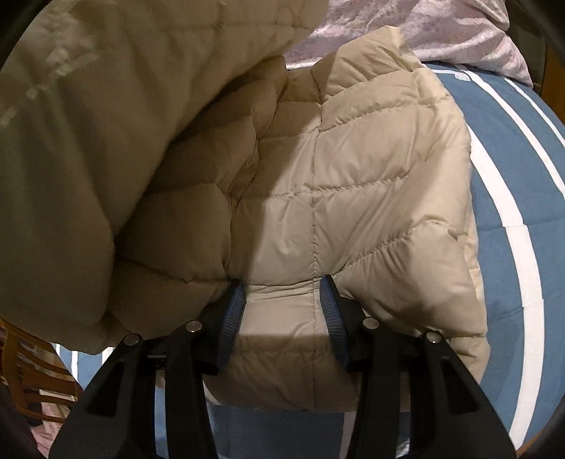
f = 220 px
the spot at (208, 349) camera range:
6.6 centimetres
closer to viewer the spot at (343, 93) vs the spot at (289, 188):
The spot at (289, 188)
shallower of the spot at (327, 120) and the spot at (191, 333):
The spot at (191, 333)
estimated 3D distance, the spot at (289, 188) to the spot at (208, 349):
10.0 centimetres
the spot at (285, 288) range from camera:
12.1 centimetres
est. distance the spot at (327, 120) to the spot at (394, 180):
7.6 centimetres
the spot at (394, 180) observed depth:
10.9 centimetres
